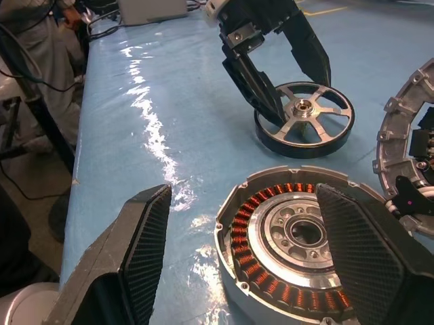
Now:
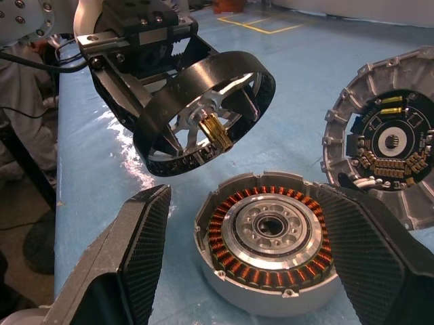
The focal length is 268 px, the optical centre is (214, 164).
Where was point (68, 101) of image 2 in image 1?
[95, 76]
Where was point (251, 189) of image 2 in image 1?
[285, 185]
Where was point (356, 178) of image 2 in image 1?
[421, 185]
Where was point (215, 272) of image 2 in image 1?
[238, 283]
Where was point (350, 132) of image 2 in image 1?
[418, 126]
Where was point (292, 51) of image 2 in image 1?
[336, 35]
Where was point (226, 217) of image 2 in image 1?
[253, 216]
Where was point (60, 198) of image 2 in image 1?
[76, 176]
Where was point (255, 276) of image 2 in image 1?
[285, 293]
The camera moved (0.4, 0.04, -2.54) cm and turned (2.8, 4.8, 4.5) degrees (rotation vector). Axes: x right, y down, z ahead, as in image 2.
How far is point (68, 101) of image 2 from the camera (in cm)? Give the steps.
Same point in image 1: (95, 76)
Lens distortion: small
Without the rotation = (95, 76) rotated by (-2.8, -4.8, -4.5) degrees = (63, 98)
Parallax in x = 63 - 68 = -5 px, too small to triangulate
Estimated depth: about 47.2 cm
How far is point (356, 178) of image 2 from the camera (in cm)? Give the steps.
Same point in image 1: (421, 185)
Lens distortion: small
Without the rotation = (421, 185) rotated by (-2.8, -4.8, -4.5) degrees = (389, 182)
Parallax in x = 389 - 356 = 33 px
Pixels from centre = 389 - 214 = 175 px
Depth = (focal length * move right - pixels from centre * move ahead) / parallax = (268 * 0.4 - 175 * (-2.54)) / 33 = (107.2 - (-444.5)) / 33 = 551.7 / 33 = 16.7 cm
